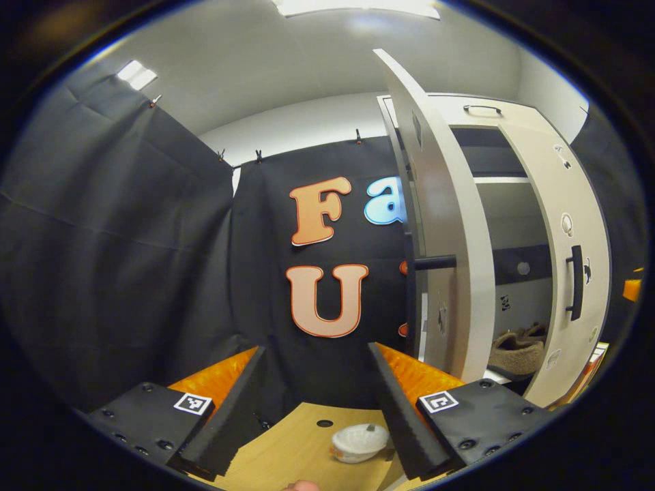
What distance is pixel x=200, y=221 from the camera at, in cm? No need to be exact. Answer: Roughly 70 cm.
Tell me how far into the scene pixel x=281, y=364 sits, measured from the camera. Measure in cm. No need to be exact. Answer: Roughly 79 cm.
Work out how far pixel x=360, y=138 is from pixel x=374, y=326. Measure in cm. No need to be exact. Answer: Roughly 95 cm.
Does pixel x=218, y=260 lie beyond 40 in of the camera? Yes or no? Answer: No.
